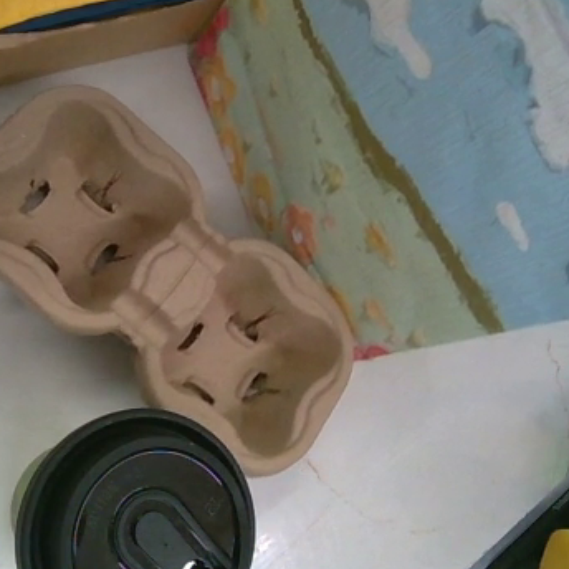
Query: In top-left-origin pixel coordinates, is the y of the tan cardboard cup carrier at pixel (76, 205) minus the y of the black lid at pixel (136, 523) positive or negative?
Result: negative
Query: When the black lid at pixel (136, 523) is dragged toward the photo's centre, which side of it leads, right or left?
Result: right
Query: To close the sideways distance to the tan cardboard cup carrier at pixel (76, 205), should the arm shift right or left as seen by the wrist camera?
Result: left
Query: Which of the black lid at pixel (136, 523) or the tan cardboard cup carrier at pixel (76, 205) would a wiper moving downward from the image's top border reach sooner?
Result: the tan cardboard cup carrier
